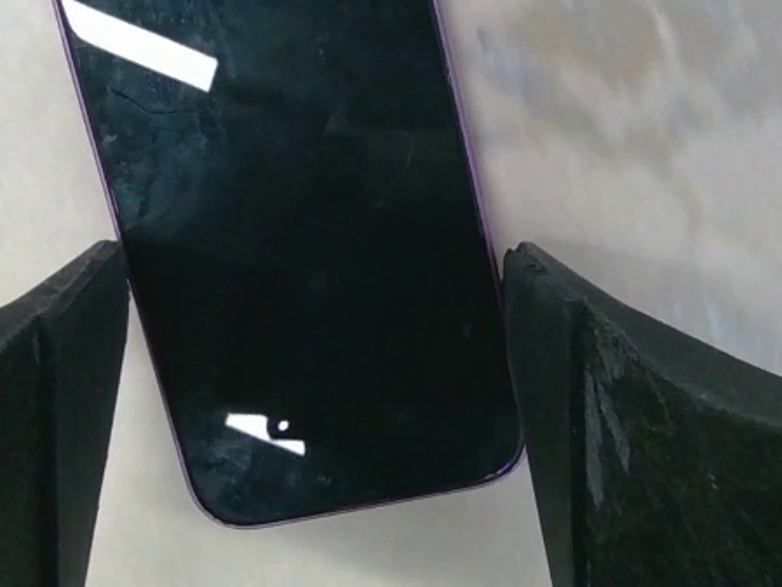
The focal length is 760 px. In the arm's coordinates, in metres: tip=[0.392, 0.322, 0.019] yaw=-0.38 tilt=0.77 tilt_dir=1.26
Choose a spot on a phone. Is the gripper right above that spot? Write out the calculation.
Phone: at (274, 134)
Spot straight below the gripper: (320, 255)
Gap right in the image ~ -0.009 m
Gap up in the image ~ 0.025 m
Image right, in the arm's axes = (cos(yaw), sin(yaw)) = (cos(-0.38), sin(-0.38)) = (0.929, -0.371)
Image up, in the arm's axes = (-sin(yaw), cos(yaw)) = (0.371, 0.929)
Move = gap right * image right + gap up * image up = -0.009 * (0.929, -0.371) + 0.025 * (0.371, 0.929) = (0.001, 0.027) m
New position = tip + move = (0.392, 0.322) + (0.001, 0.027) = (0.393, 0.349) m
Distance to move = sqrt(0.001**2 + 0.027**2) = 0.027 m
Lined up (within 0.02 m)? 0.027 >= 0.02, so no
